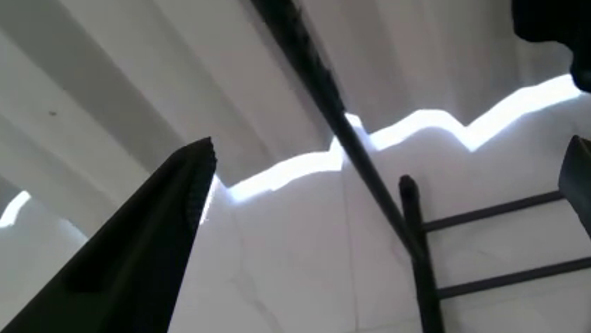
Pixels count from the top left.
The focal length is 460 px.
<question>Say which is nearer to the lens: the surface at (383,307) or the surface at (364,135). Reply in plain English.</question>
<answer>Should be the surface at (383,307).</answer>
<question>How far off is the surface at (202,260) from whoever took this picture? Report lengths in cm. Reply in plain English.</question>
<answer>Roughly 107.6 cm.</answer>
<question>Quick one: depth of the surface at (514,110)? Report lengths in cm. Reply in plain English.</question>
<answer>About 94.3 cm from the camera.</answer>
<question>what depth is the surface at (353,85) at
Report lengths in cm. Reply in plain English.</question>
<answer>100.3 cm.</answer>
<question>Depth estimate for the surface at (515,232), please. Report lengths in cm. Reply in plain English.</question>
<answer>Roughly 80.7 cm from the viewpoint.</answer>
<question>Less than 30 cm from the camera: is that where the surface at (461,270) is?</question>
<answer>no</answer>
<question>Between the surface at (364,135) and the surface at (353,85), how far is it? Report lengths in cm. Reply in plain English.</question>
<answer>Roughly 13.5 cm.</answer>
